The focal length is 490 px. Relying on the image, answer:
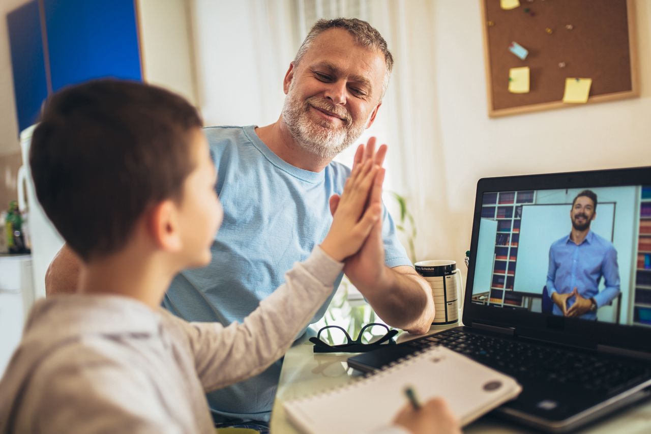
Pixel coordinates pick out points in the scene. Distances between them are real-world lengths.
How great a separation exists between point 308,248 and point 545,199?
1.86ft

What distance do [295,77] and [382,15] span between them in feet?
3.80

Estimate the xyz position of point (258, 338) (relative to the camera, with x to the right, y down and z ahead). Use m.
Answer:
(-0.11, 0.19, 0.77)

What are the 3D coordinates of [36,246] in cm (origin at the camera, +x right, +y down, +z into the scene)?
(-163, 17, 275)

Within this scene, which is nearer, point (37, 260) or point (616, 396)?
point (616, 396)

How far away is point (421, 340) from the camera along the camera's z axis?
35.0 inches

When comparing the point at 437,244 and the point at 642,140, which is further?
the point at 437,244

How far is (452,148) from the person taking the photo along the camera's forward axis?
7.29 feet

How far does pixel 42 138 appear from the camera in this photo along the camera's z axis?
0.56 meters

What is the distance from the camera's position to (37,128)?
569mm

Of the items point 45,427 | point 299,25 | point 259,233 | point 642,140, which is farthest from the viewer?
point 299,25

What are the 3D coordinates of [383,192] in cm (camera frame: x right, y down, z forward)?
(28, -12, 238)

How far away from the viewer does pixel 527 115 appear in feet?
6.56

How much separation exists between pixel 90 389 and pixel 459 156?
199cm

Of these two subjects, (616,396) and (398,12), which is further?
(398,12)

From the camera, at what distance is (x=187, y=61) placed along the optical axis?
10.2 ft

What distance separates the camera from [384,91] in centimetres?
143

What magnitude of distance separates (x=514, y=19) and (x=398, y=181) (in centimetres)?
86

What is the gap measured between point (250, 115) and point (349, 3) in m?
0.83

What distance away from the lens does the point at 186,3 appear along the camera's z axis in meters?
3.08

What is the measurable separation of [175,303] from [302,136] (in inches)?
20.6

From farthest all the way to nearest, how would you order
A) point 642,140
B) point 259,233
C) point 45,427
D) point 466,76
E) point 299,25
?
point 299,25
point 466,76
point 642,140
point 259,233
point 45,427

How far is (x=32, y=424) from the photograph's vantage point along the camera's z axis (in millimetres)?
469
